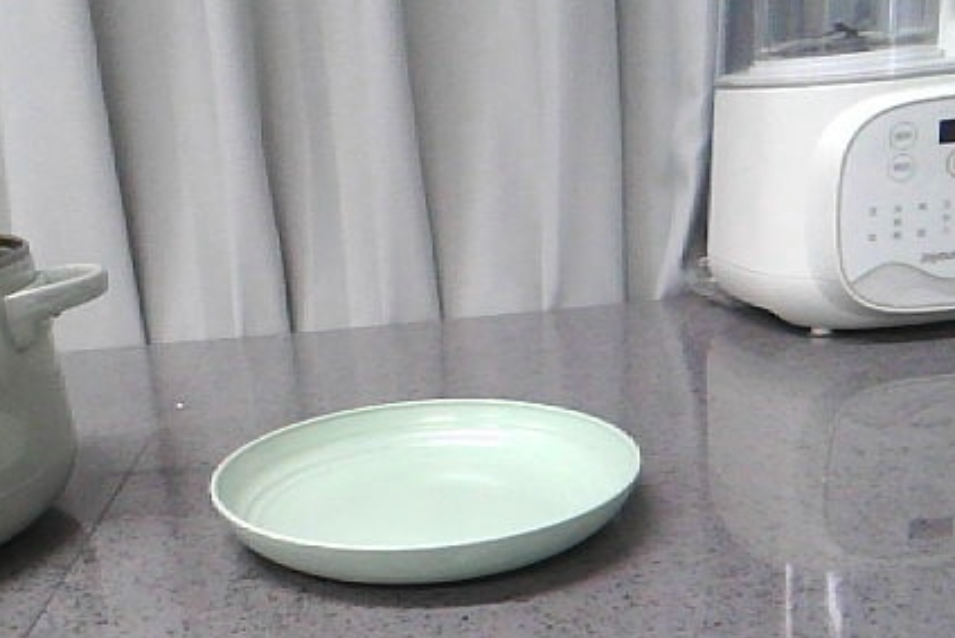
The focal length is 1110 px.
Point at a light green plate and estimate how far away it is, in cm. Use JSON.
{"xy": [435, 490], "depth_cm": 54.5}
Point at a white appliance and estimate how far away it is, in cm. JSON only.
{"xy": [890, 172], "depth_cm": 69.5}
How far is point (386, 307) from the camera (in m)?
0.948
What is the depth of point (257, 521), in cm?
51.5
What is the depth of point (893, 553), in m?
0.451
